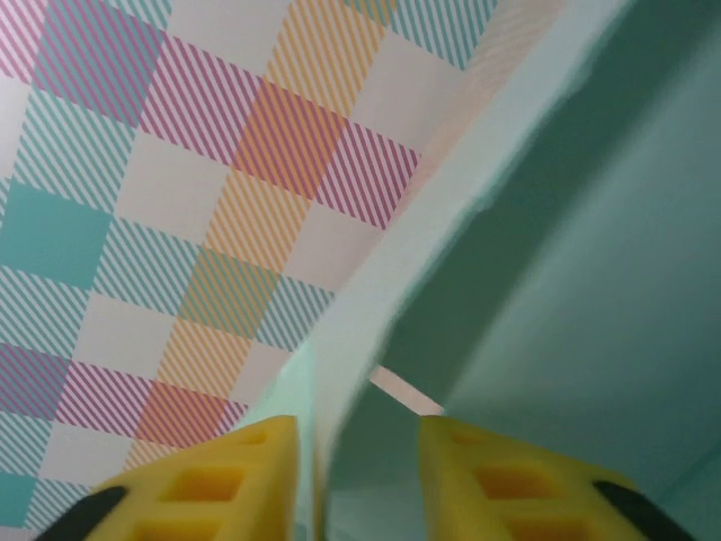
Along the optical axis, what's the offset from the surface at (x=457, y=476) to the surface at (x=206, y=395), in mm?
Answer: 456
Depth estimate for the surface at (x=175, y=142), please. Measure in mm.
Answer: 413
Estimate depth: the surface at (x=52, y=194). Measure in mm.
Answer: 413
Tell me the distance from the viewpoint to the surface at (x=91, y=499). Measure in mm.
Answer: 60
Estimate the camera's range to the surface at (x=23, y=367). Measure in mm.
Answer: 474
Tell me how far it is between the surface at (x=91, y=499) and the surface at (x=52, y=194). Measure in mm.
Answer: 444
